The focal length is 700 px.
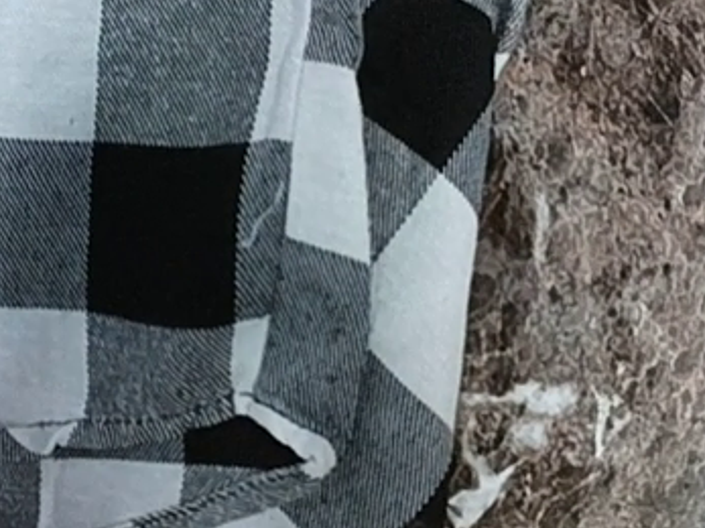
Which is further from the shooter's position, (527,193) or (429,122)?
(527,193)

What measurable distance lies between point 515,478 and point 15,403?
0.120 m

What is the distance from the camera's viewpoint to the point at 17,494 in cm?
15.5

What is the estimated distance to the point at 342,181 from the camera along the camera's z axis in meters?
0.135

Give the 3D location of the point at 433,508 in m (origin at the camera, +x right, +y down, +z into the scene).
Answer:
(0.018, 0.053, 0.144)

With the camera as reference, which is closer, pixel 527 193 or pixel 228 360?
pixel 228 360

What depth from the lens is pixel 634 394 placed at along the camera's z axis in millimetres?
157

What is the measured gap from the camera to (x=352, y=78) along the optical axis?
0.431 feet

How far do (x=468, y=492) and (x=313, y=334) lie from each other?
0.059 m

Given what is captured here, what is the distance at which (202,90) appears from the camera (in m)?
0.147

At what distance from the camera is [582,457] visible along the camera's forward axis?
0.520 feet

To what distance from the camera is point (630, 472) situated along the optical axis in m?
0.155

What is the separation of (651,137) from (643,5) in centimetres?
3.7

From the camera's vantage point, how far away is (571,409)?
0.161 metres

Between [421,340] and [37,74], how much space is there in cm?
10.0

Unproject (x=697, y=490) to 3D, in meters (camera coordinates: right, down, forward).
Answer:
(0.084, 0.056, 0.150)

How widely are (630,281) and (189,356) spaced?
10.4 cm

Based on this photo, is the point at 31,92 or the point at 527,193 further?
the point at 527,193

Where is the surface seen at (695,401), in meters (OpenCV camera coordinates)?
(0.083, 0.034, 0.153)

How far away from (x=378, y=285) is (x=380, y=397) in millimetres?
23

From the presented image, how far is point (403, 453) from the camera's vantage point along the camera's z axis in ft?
0.460
